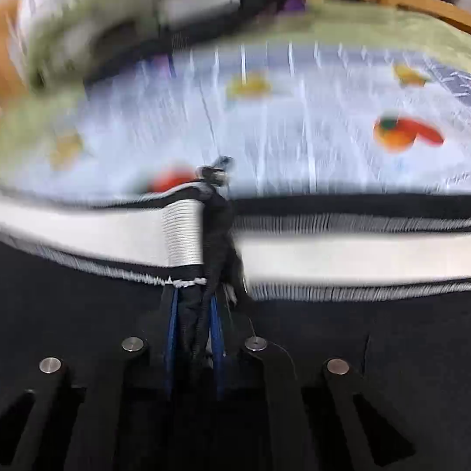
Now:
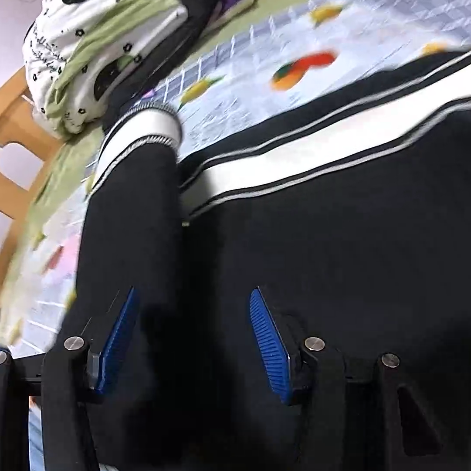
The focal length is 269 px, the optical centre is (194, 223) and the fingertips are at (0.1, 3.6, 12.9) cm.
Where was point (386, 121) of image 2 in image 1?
out of view
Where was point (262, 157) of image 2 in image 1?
[394, 237]
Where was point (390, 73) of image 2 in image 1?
out of view
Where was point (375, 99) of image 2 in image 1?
out of view
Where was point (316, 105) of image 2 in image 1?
[456, 204]
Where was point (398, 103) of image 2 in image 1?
out of view
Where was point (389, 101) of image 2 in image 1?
out of view
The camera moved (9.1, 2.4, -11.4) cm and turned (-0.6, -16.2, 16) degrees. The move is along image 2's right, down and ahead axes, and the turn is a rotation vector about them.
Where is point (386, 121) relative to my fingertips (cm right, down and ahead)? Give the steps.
In image 1: out of view, so can't triangulate
Estimated depth ~ 13.5 cm
Right of the camera ~ 12.7 cm
Down from the camera ~ -6.7 cm
From the fingertips = (right, down, depth) - fingertips = (12.7, -6.7, 13.5) - (0.1, 3.6, 12.9) = (12.6, -10.3, 0.6) cm
Would the fingertips close on that exact spot? no
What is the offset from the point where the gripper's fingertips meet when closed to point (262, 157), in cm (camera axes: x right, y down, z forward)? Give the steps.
In image 1: (394, 237)
Lens distortion: too large to triangulate
Estimated depth ~ 19.7 cm
Right of the camera ~ 5.2 cm
Down from the camera ~ -5.1 cm
From the fingertips = (right, down, depth) - fingertips = (5.2, -5.1, 19.7) - (0.1, 3.6, 12.9) = (5.1, -8.7, 6.8) cm
Would the fingertips close on that exact spot? no
